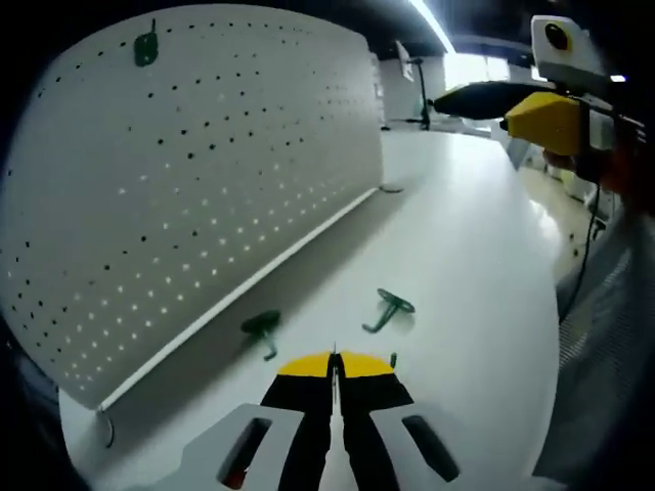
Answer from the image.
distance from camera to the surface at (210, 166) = 7in
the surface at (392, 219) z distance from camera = 14in
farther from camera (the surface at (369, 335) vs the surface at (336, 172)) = The surface at (336, 172)
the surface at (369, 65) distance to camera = 13in
